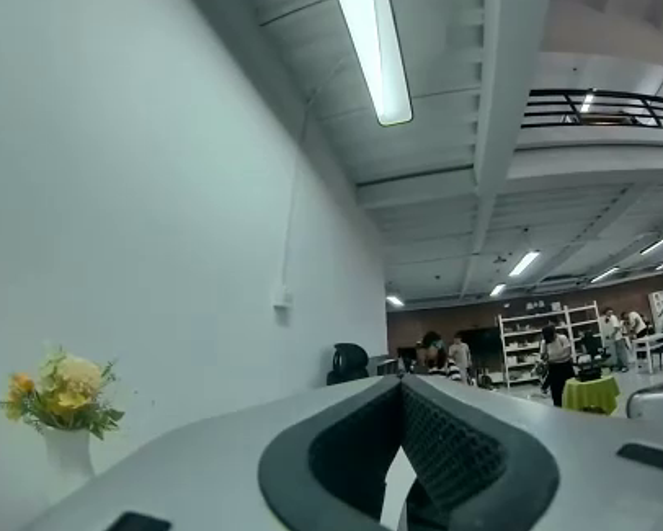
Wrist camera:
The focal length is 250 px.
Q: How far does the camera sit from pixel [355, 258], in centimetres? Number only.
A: 210.4
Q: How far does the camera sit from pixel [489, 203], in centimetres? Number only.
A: 202.5
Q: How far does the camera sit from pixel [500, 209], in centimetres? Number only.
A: 241.2
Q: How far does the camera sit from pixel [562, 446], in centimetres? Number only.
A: 3.3
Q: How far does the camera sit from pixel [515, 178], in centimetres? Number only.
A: 158.9
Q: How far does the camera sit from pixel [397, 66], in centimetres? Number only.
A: 87.0
